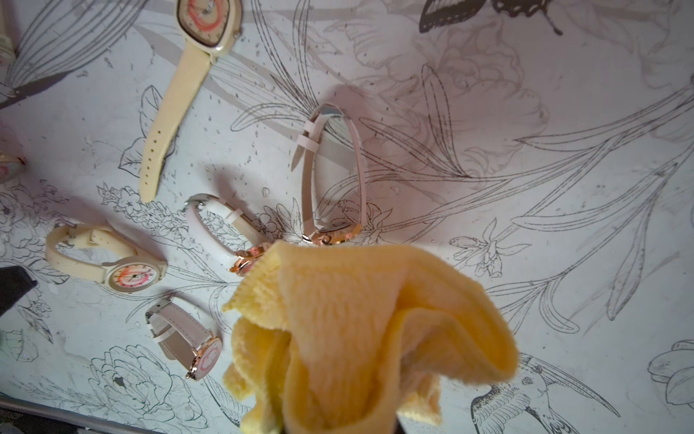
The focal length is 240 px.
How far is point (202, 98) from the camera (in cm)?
15.4
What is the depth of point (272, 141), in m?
0.155
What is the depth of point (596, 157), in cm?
13.2
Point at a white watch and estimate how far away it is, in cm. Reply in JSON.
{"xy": [189, 344], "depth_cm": 19.8}
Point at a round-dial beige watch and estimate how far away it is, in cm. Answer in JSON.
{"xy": [138, 270], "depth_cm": 18.6}
